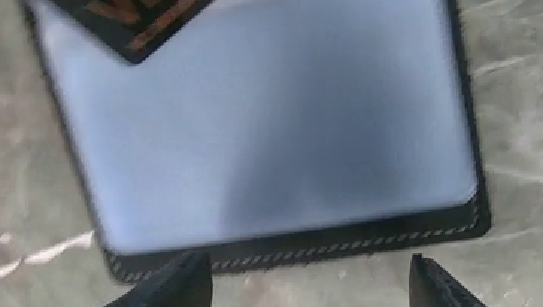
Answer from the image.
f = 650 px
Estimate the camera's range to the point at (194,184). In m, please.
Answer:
Maybe 0.166 metres.
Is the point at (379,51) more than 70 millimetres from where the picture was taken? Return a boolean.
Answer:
true
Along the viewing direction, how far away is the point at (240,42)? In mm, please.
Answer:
It's about 152 millimetres away.
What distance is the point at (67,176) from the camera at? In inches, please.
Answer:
Maybe 7.1 inches.
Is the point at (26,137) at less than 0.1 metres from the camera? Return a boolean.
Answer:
false
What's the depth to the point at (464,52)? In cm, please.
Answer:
It's roughly 14.7 centimetres from the lens.
